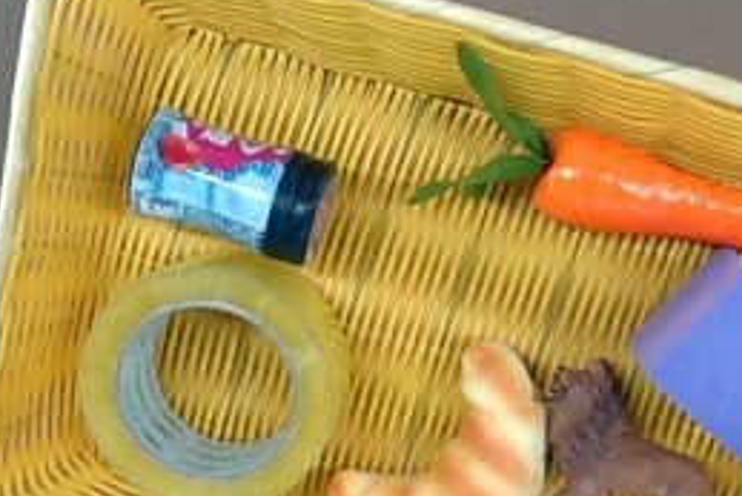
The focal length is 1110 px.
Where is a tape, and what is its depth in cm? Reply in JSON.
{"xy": [193, 471], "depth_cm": 48.9}
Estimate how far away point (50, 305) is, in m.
0.499
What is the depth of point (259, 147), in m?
0.470
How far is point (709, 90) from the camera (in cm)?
42.9
